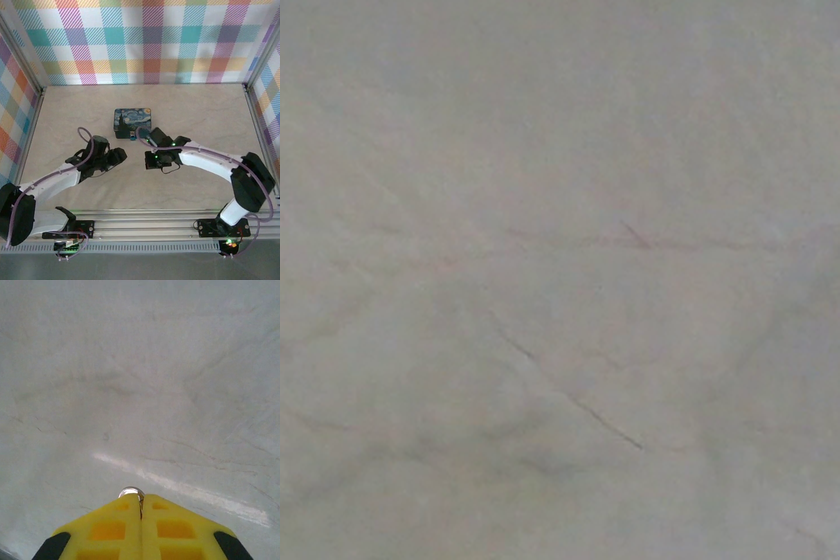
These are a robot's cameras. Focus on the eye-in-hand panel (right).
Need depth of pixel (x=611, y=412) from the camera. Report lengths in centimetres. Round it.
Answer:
about 20 cm
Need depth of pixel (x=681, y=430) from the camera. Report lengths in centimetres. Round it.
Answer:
about 22 cm
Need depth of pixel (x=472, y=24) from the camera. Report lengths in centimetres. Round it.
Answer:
about 17 cm
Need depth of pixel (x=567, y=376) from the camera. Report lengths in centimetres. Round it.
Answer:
about 19 cm
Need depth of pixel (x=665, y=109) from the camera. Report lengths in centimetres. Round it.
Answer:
about 21 cm
